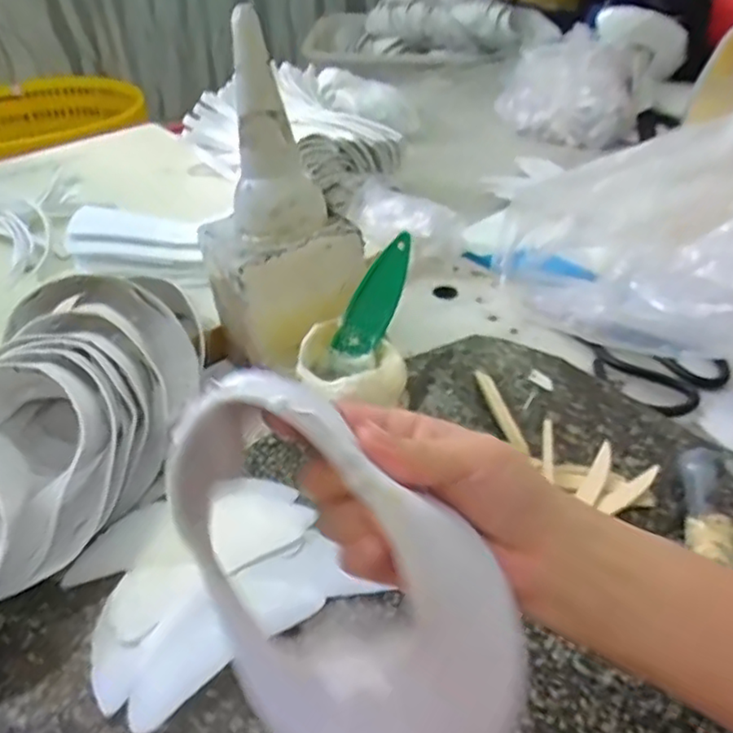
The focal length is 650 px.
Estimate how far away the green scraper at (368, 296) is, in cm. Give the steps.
Edge pixels: (406, 231), (349, 355)
Actual span ≈ 9.3 cm
Apparent span = sqrt((406 - 349)^2 + (355 - 231)^2) = 136 px
Depth = focal length * actual span / apparent span = 650 * 9.3 / 136 = 44.4 cm
